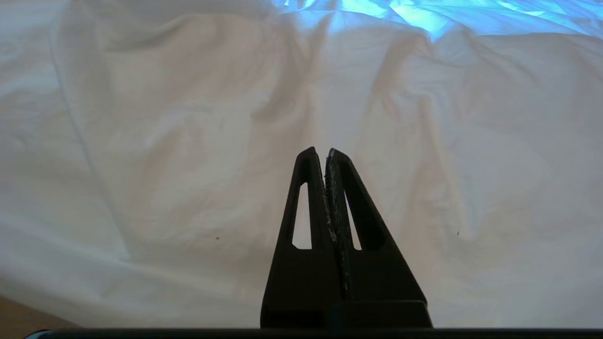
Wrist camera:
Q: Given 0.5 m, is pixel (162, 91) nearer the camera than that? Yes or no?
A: yes
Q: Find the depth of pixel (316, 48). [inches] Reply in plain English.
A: In this image, the depth of pixel (316, 48) is roughly 15.5 in.
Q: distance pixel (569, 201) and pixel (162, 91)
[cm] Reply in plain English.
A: In the real scene, pixel (569, 201) and pixel (162, 91) are separated by 41.0 cm, point to point.
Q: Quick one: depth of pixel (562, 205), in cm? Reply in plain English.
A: Pixel (562, 205) sits 26.1 cm from the camera.
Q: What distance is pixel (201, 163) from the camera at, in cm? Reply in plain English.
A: Along the camera's viewing axis, pixel (201, 163) is 30.5 cm out.
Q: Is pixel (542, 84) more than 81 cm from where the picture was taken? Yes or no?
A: no
